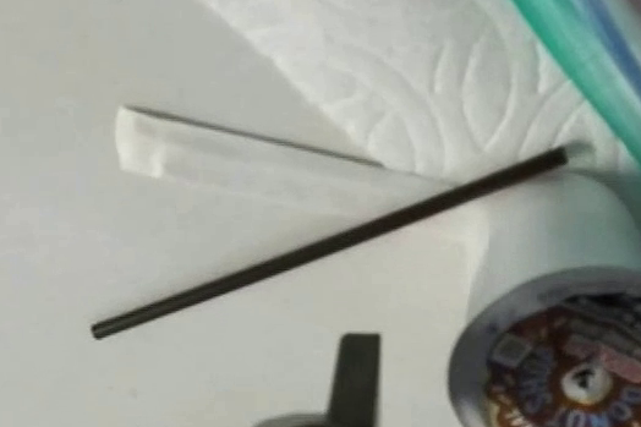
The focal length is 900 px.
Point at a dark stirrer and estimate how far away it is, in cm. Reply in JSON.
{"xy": [535, 165], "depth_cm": 18.7}
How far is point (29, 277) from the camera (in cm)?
20.8
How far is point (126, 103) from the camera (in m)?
0.181
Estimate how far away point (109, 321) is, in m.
0.216
